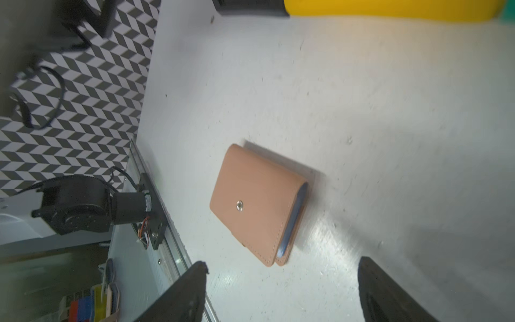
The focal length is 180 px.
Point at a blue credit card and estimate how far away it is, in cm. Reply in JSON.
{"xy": [301, 195], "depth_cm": 14.5}
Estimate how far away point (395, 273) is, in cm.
11.1
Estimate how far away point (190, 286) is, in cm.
8.4
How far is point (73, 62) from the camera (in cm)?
47.2
